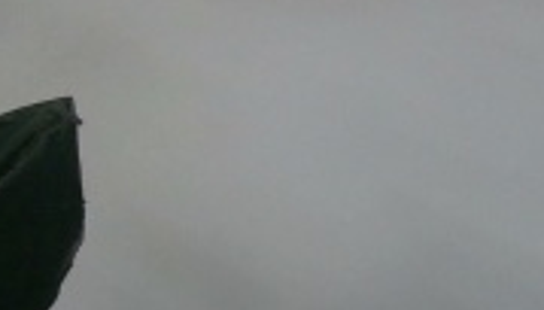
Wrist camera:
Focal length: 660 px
### depth of the spot at pixel x=442, y=162
Options: 42.1 cm | 9.8 cm | 20.3 cm
20.3 cm

### Ranking the spot at pixel x=162, y=65 and the spot at pixel x=390, y=196 by distance from the camera, which comes out farther?
Options: the spot at pixel x=162, y=65 | the spot at pixel x=390, y=196
the spot at pixel x=162, y=65

### At what distance from the camera does the spot at pixel x=202, y=37 appear?
Options: 3.1 cm | 24.7 cm | 6.1 cm | 12.3 cm
24.7 cm

